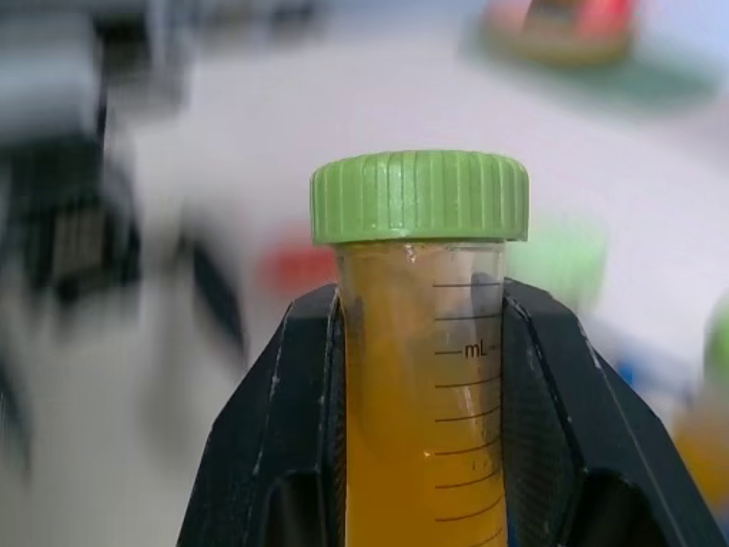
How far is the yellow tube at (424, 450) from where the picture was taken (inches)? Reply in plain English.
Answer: The estimated depth of the yellow tube at (424, 450) from the camera is 3.3 inches.
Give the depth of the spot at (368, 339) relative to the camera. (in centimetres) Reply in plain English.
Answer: The range from the camera to the spot at (368, 339) is 8.6 centimetres.
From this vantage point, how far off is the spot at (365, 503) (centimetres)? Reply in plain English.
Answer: The distance from the camera to the spot at (365, 503) is 8.9 centimetres.
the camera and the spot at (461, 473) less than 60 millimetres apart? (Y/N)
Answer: N.
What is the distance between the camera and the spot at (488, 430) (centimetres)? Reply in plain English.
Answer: From the lens, the spot at (488, 430) is about 8.6 centimetres away.
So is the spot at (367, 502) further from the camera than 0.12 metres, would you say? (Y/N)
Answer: N.
